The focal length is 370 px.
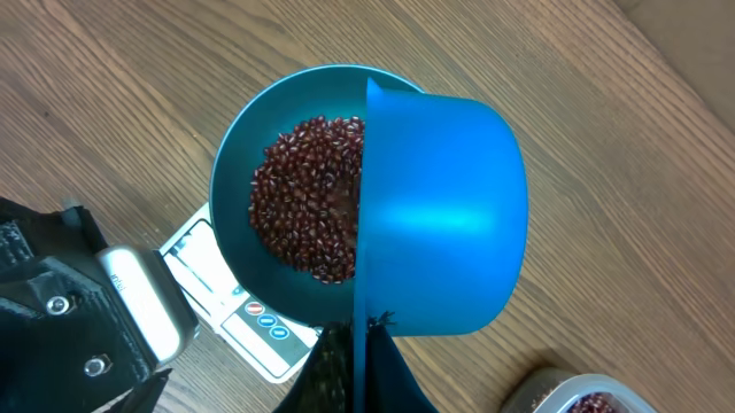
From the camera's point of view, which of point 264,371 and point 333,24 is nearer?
point 264,371

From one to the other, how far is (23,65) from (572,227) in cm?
50.6

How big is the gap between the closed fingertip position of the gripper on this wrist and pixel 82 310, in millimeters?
83

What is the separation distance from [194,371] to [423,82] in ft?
1.077

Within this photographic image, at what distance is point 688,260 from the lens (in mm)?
365

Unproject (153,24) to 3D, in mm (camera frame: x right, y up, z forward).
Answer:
(-183, 156, 320)

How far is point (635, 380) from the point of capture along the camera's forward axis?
0.360 meters

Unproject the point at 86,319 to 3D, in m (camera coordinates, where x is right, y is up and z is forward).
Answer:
(-0.081, -0.033, 0.107)

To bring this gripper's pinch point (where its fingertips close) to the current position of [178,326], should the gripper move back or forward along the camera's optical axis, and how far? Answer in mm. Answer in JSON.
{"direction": "forward", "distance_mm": 23}

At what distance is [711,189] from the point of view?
36.8cm

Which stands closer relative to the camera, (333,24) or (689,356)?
(333,24)

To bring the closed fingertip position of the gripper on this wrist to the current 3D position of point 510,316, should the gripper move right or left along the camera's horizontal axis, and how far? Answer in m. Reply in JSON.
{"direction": "right", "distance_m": 0.137}

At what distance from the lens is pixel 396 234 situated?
9.6 centimetres

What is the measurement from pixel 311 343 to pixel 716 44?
43.9 centimetres

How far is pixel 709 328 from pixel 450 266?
430 millimetres

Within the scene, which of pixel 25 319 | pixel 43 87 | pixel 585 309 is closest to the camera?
pixel 25 319

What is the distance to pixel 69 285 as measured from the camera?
0.107 meters

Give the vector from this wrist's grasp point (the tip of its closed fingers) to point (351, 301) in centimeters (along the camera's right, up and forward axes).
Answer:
(-0.9, -3.5, 17.6)

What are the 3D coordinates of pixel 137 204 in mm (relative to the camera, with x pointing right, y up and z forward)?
(-195, 0, 318)

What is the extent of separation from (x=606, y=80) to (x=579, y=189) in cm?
11.0

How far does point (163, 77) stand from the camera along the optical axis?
32.0 centimetres

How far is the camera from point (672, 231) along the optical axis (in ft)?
1.194

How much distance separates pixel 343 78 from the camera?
24.5 centimetres

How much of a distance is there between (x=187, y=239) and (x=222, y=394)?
5.54 inches

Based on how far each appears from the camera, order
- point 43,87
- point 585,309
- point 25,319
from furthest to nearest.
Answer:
point 585,309, point 43,87, point 25,319

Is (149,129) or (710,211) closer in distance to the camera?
(149,129)

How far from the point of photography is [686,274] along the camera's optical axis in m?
0.365
